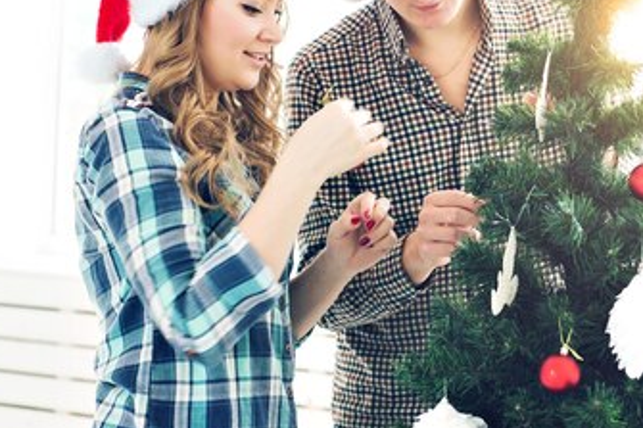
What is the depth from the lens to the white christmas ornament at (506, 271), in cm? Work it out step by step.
Edge pixels: (515, 229), (492, 315)
Actual size across the line of sight ≈ 9.1 cm
Size in pixels = sqrt((515 - 492)^2 + (315 - 229)^2) = 89 px
Focal length ≈ 1250 px
Distance from the camera = focal length * actual size / size in pixels = 1250 * 9.1 / 89 = 127.8 cm
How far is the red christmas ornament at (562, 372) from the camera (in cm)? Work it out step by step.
Edge pixels: (563, 347), (563, 391)
Actual size across the line of sight ≈ 4.3 cm
Size in pixels = 391 - 347 = 44 px
Distance from the camera = focal length * actual size / size in pixels = 1250 * 4.3 / 44 = 122.2 cm
